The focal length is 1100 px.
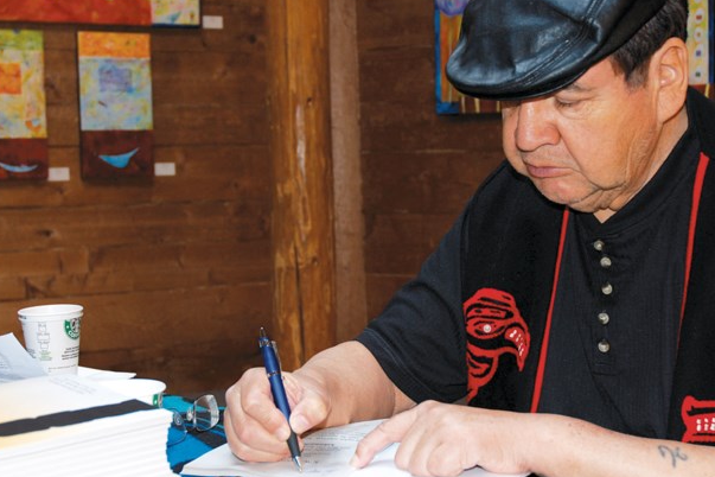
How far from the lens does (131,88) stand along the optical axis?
5.17m

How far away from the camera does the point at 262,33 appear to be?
554cm

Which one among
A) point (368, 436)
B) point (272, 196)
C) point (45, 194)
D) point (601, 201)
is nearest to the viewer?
point (368, 436)

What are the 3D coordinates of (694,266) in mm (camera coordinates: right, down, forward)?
(410, 34, 1331)

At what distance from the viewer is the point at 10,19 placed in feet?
16.1

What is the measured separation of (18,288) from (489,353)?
3.92 meters

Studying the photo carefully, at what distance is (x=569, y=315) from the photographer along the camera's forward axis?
4.83ft

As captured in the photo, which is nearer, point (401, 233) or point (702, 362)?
point (702, 362)

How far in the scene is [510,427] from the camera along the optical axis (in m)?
1.14

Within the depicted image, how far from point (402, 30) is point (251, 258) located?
54.1 inches

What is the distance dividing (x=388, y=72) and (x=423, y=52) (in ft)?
0.84

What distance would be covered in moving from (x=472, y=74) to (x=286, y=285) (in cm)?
271

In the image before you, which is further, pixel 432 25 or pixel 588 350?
pixel 432 25

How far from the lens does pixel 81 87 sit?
508 cm

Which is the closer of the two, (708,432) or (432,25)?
(708,432)

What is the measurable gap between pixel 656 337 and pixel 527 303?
195 millimetres

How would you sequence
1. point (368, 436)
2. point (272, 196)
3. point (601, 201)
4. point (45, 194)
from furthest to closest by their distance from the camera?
1. point (45, 194)
2. point (272, 196)
3. point (601, 201)
4. point (368, 436)

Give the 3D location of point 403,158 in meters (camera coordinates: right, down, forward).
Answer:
(0.23, -0.41, 5.57)

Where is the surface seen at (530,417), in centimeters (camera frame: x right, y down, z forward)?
(18, 19, 114)

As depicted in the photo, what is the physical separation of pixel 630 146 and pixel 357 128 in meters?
4.48

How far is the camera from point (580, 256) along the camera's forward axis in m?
1.50

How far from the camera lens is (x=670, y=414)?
1.31 m

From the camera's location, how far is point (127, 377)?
1.45m
